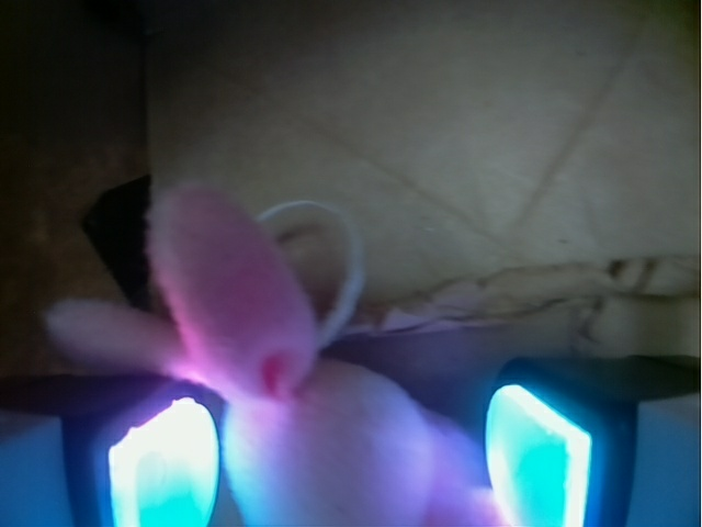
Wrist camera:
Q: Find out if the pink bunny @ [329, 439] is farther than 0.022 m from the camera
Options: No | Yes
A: Yes
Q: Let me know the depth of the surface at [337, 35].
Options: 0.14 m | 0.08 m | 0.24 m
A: 0.08 m
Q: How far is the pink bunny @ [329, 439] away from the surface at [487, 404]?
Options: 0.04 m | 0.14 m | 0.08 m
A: 0.04 m
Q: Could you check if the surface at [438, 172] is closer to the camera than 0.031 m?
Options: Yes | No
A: No
